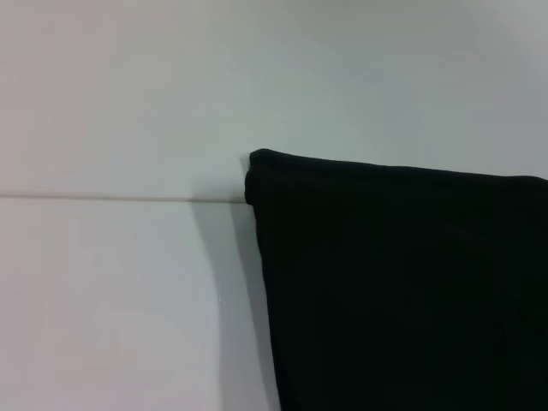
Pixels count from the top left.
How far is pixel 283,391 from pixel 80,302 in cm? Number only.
10.3
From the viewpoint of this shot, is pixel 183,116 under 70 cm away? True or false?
True
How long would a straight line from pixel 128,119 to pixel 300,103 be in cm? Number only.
13.9
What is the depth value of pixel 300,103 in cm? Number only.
41.7
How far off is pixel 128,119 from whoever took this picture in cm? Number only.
35.0
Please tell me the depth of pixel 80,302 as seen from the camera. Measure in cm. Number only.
24.4
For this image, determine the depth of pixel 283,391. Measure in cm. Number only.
24.0
